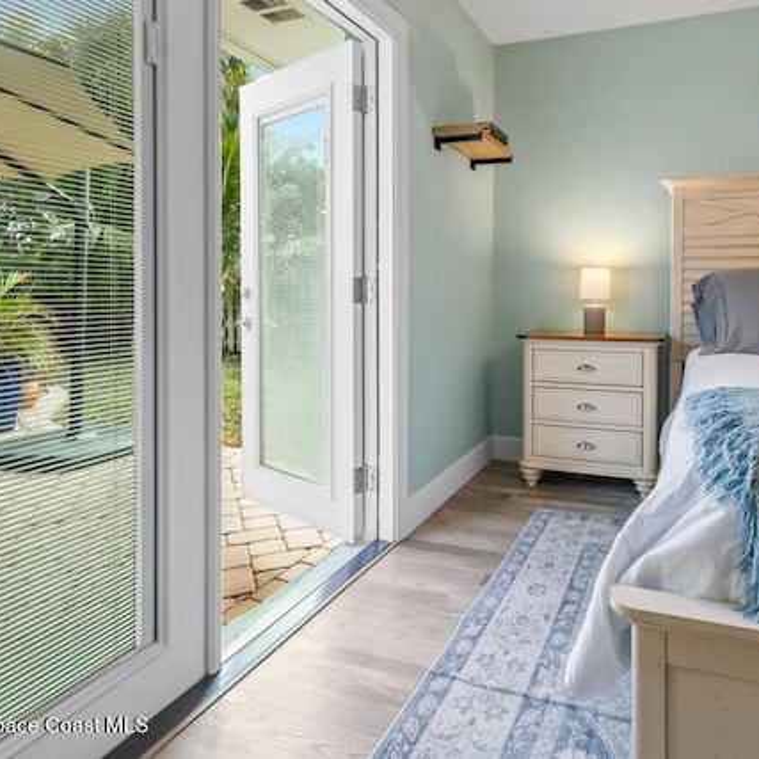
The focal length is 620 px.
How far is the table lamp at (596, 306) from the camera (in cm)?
317.8
